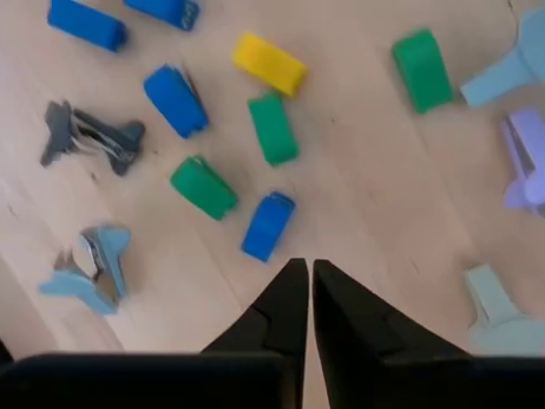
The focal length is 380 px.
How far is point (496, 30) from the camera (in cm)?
19.2
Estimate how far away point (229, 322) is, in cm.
25.0
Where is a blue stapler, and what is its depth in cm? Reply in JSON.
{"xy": [172, 95], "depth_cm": 20.6}
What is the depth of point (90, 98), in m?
0.236
